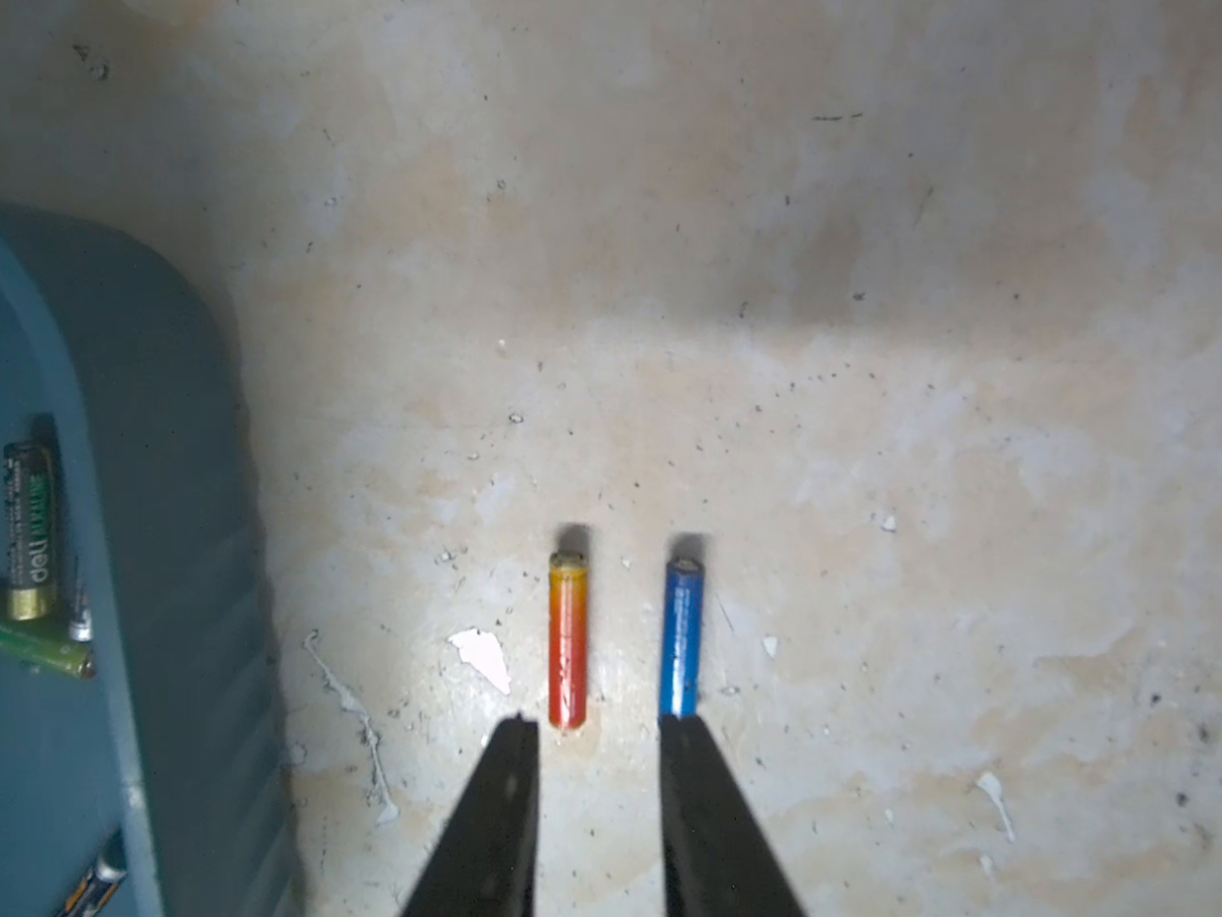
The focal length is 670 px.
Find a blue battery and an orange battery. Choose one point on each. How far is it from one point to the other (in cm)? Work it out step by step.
Blue battery: at (684, 573), depth ≈ 16.9 cm
Orange battery: at (565, 565), depth ≈ 17.0 cm
Difference in the image plane ≈ 3.0 cm
Depth difference = 17.0 − 16.9 = 0.1 cm
Straight-line distance = √(difference in the image plane² + depth difference²) = √(3.0² + 0.1²) = 3.0 cm
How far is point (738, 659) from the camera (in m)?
0.18
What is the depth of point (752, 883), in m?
0.06
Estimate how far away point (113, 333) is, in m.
0.12
